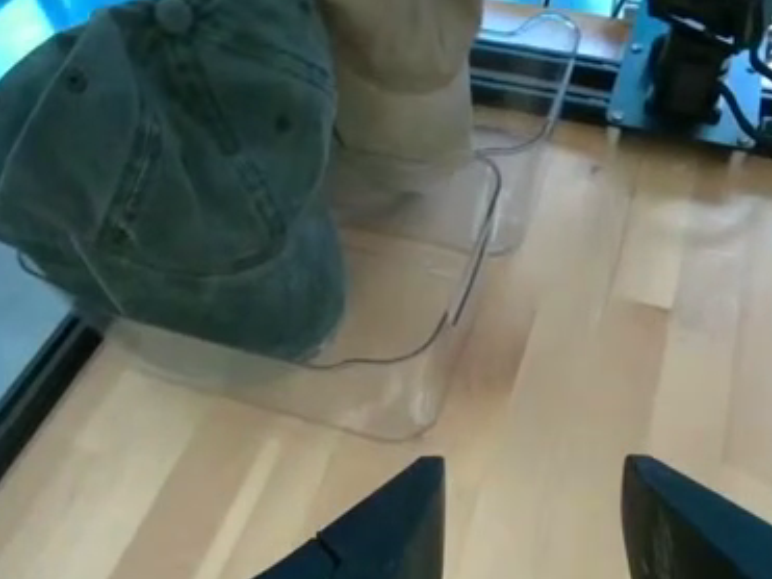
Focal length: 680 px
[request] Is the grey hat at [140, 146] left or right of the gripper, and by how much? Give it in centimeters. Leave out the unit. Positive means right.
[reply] -17.1
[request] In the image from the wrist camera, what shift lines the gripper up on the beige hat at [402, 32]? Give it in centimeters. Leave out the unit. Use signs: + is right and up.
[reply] -5.5, 11.0
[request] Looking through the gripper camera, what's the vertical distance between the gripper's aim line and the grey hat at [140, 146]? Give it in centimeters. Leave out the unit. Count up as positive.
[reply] 4.8
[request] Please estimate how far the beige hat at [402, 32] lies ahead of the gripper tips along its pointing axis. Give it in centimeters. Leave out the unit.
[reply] 34.4
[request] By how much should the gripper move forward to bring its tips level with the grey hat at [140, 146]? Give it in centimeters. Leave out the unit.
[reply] 23.9
